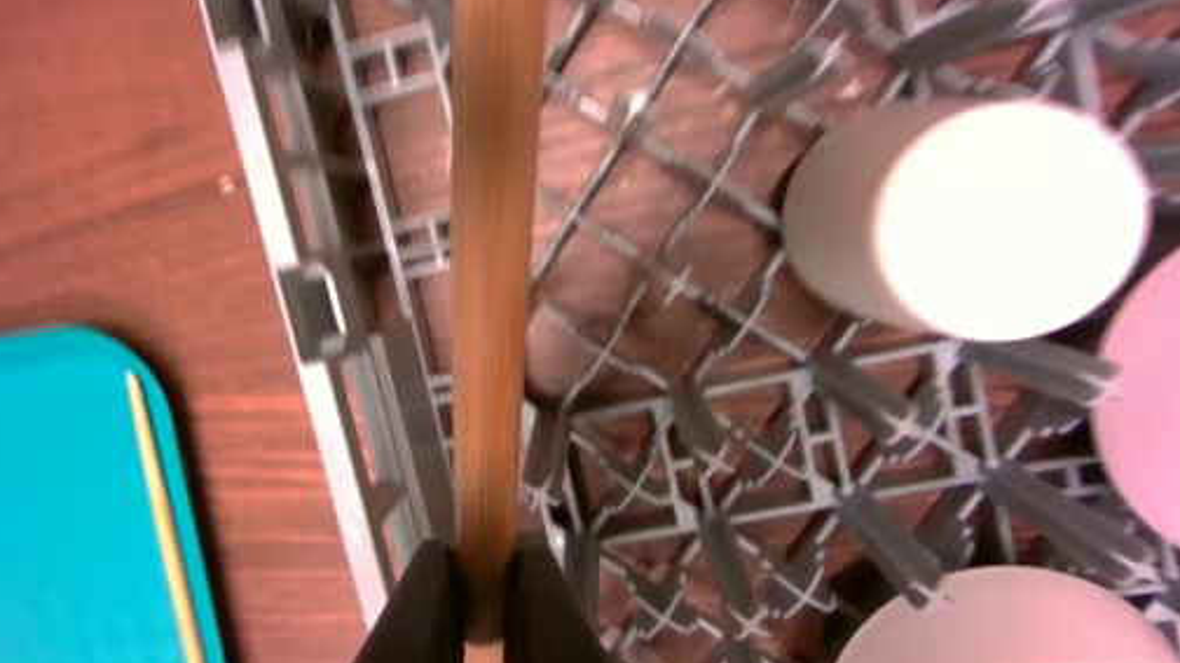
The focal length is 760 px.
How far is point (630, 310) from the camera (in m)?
0.298
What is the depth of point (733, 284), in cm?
29.5
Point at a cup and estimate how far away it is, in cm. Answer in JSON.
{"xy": [963, 200], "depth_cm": 17.5}
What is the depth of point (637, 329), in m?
0.304
